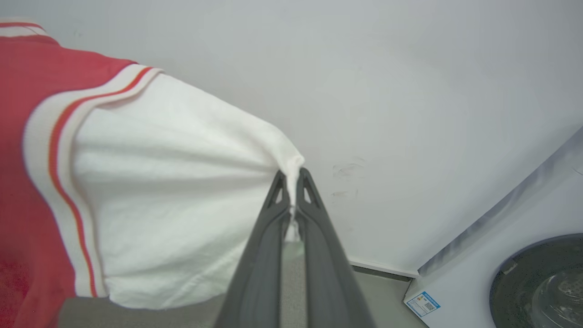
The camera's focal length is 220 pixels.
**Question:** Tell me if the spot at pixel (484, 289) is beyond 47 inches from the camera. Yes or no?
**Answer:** no

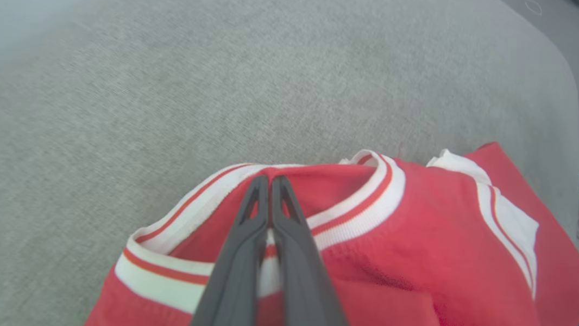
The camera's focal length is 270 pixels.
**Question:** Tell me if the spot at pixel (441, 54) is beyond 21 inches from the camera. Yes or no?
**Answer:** no

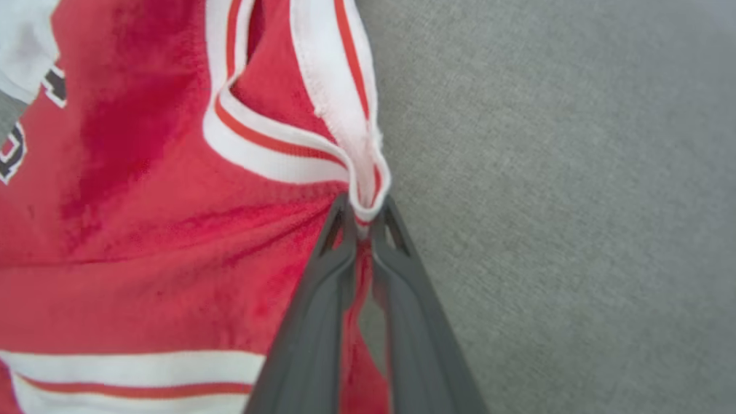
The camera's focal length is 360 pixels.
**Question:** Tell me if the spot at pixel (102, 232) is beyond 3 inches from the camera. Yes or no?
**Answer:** yes

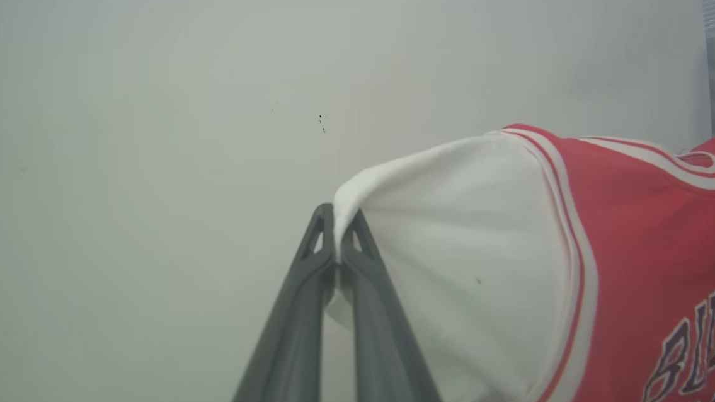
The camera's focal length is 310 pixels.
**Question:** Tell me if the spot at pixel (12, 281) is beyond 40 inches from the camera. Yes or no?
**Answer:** no

